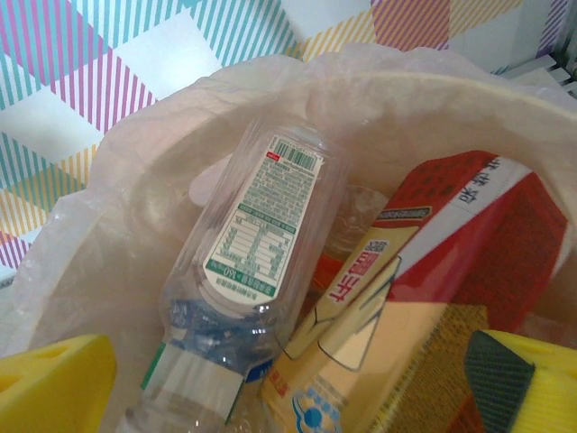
(1) Lateral offset direction of the red-and-yellow labelled bottle at (432, 298) relative to the TCP: left or right?
Solution: Right
(2) Which horizontal and vertical shift centers the end effector on the green-and-white label at (266, 225)? Say it as you would aloud.
Solution: Left: nine millimetres, then up: three millimetres
(3) By how much should the gripper move forward to bring its tips level with the red-and-yellow labelled bottle at (432, 298)? Say it as you would aloud.
Solution: Thirty-four millimetres
